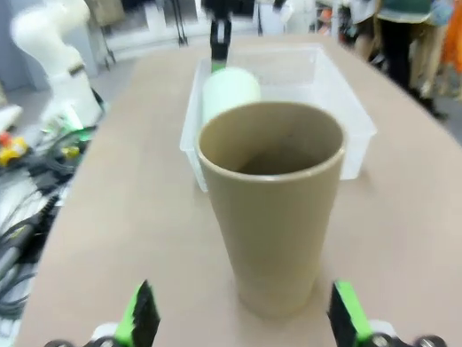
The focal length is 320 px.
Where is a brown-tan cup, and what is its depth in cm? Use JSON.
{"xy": [270, 156], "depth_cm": 22.8}
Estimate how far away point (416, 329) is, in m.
0.227
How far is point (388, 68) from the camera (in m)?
1.755
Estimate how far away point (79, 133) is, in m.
0.808
